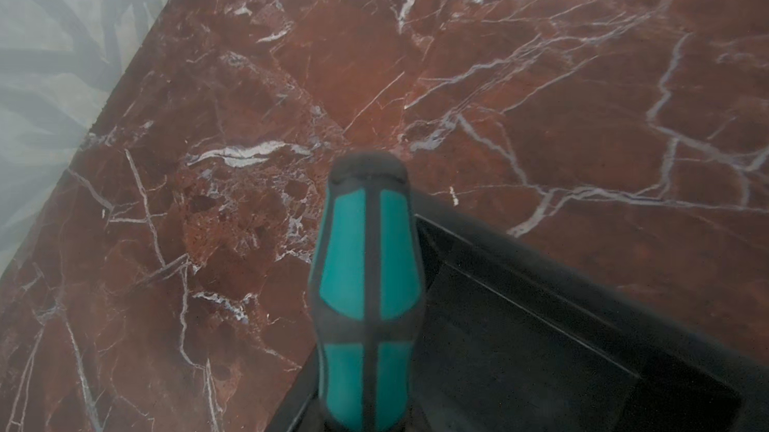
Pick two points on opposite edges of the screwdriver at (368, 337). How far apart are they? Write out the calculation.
Actual span ≈ 2.0 cm
Opposite edges: (316, 337), (415, 337)
Span in pixels = 415 - 316 = 99 px
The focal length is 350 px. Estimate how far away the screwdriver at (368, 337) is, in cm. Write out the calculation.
Depth = focal length * actual span / span in pixels = 350 * 2.0 / 99 = 7.1 cm
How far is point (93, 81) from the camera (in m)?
0.435
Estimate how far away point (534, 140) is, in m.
0.204
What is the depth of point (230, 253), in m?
0.262
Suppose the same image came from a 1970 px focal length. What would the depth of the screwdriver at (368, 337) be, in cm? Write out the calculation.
Depth = focal length * actual span / span in pixels = 1970 * 2.0 / 99 = 39.8 cm
